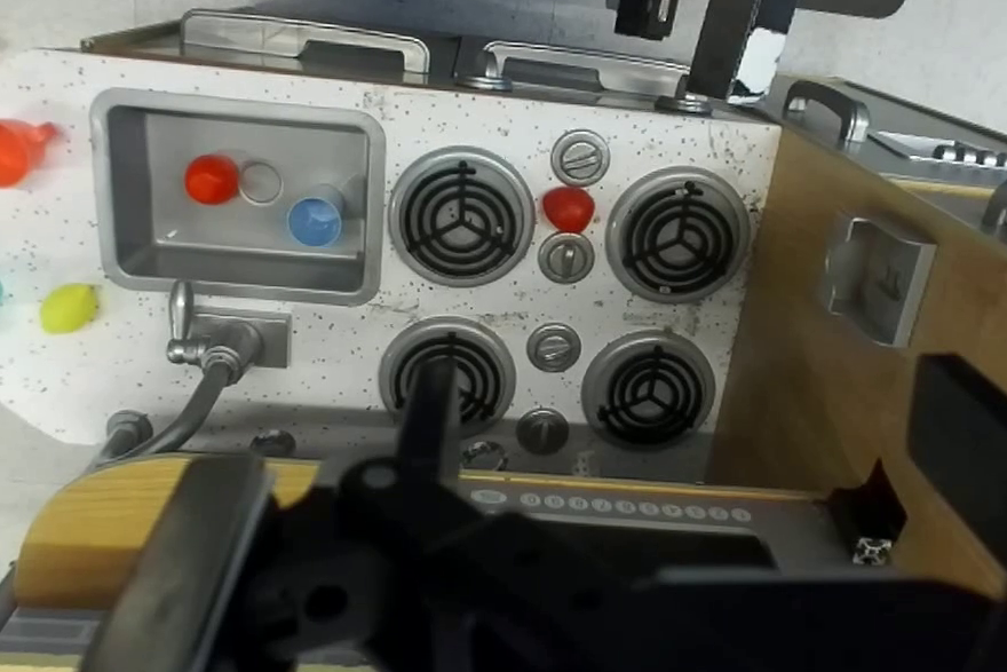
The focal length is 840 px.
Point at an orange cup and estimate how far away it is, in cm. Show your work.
Pixel: (2, 144)
Edge pixels: (7, 119), (7, 187)
Span in the image = 187 − 119 = 68 px
Physical span ≈ 5.5 cm
Distance = focal length × physical span / span in the image = 840 × 5.5 / 68 = 67.9 cm
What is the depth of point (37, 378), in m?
0.79
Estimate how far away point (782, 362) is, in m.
0.70
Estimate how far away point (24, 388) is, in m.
0.79
